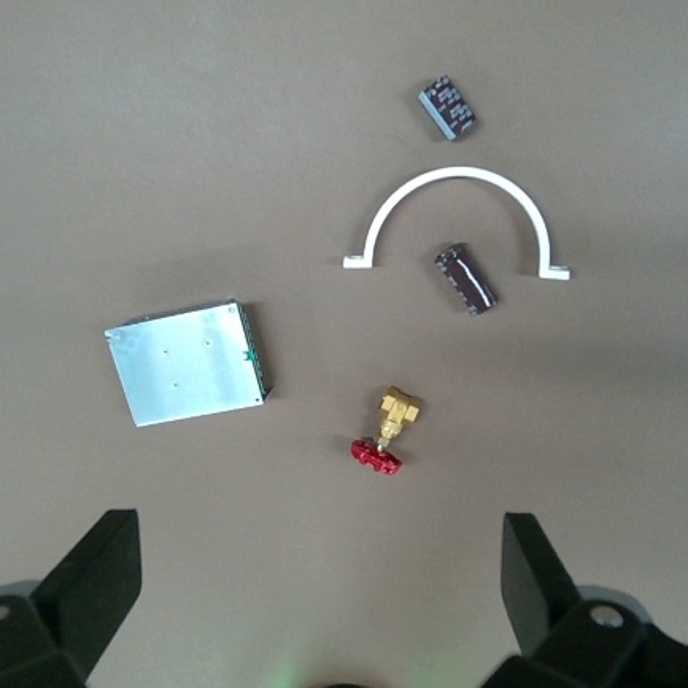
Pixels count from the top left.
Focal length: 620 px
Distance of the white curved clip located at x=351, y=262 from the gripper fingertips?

396 millimetres from the fingertips.

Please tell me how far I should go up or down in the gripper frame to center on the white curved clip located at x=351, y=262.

Shift 73 millimetres up.

